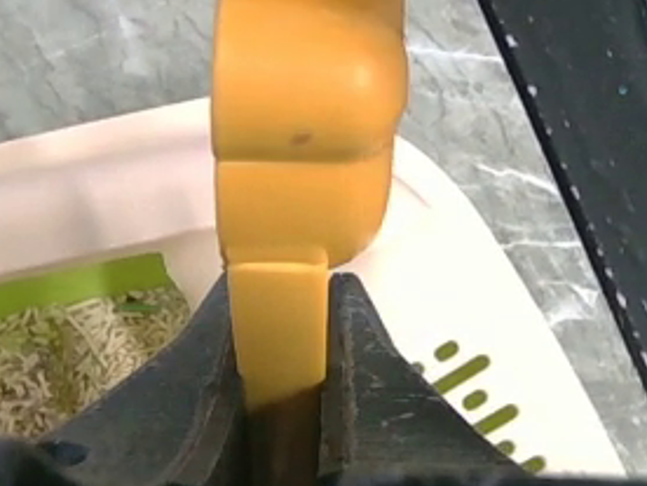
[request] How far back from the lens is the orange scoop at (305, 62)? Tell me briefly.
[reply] Roughly 8 centimeters from the viewpoint.
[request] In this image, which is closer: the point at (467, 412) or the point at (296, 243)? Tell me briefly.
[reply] Looks like the point at (296, 243).
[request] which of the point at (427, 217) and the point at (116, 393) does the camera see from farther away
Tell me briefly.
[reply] The point at (427, 217), by depth.
